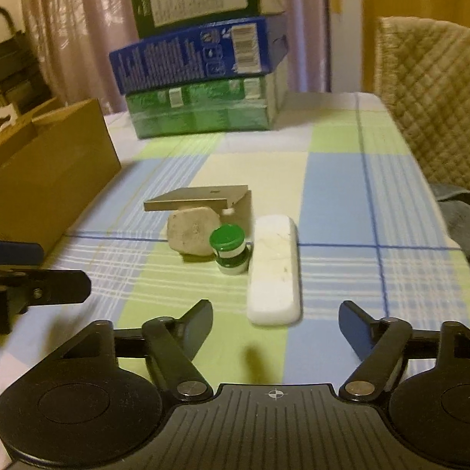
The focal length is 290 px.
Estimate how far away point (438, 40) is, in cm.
40.1
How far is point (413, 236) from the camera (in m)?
0.257
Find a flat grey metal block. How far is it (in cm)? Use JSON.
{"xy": [200, 198], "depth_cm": 25.9}
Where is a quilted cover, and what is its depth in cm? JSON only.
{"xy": [456, 106], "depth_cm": 47.4}
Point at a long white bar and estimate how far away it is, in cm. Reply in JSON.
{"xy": [275, 269], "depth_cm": 22.6}
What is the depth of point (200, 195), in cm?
27.7
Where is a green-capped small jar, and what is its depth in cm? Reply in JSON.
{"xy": [229, 250], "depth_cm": 22.7}
